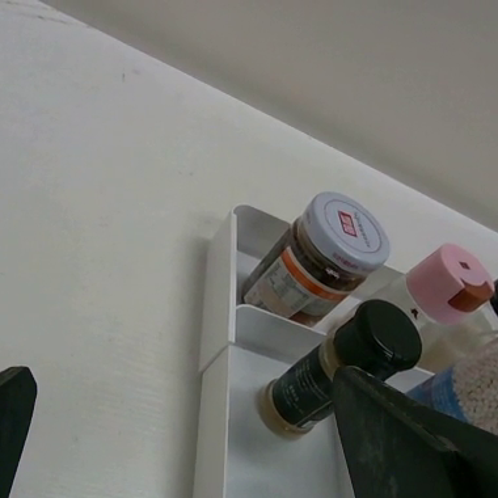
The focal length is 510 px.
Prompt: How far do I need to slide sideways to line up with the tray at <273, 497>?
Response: 5.0 cm to the right.

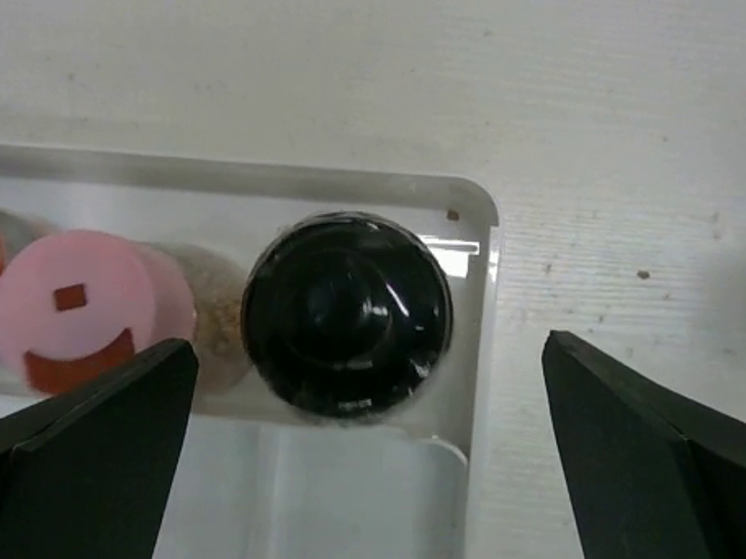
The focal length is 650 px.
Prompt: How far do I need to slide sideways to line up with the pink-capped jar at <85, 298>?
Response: 7.8 cm to the left.

